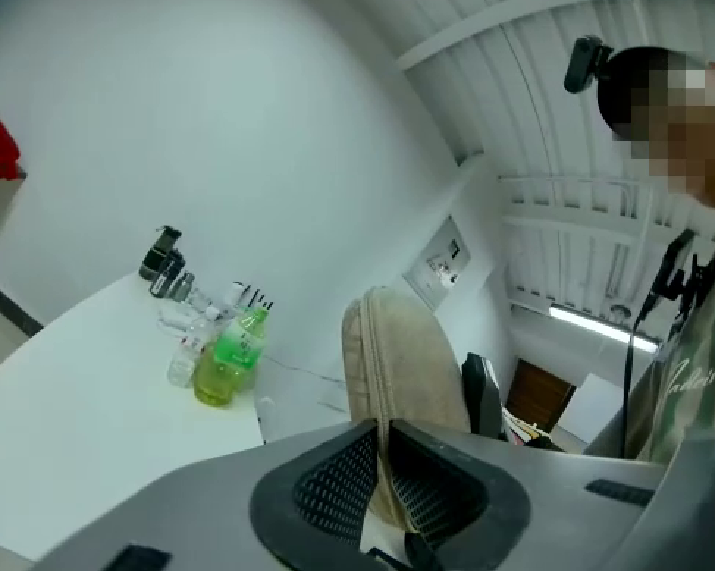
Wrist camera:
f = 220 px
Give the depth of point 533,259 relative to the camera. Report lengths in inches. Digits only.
84.5
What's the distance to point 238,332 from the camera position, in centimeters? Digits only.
50.1
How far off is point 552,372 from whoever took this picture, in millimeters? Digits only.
3190
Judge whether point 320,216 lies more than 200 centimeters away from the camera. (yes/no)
No.
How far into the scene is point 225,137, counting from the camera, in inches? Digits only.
37.6
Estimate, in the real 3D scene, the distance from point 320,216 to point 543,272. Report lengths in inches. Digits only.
103.1
